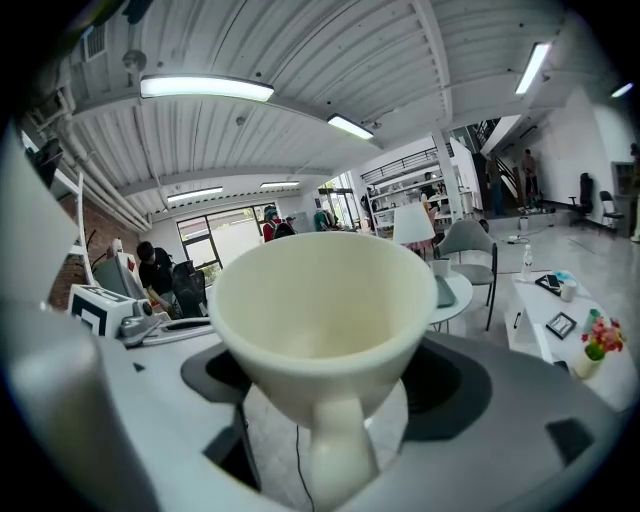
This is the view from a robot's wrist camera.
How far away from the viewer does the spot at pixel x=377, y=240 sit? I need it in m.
0.10 m
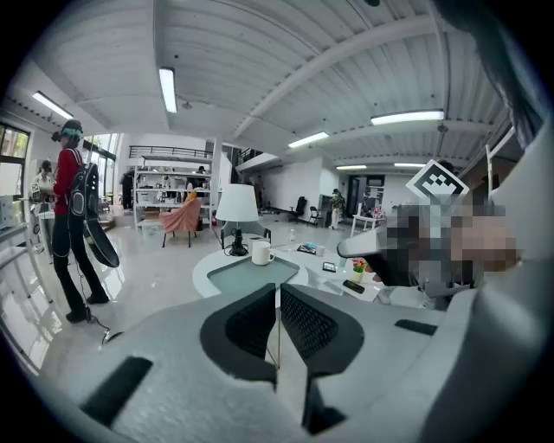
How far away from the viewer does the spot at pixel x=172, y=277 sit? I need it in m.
1.24 m
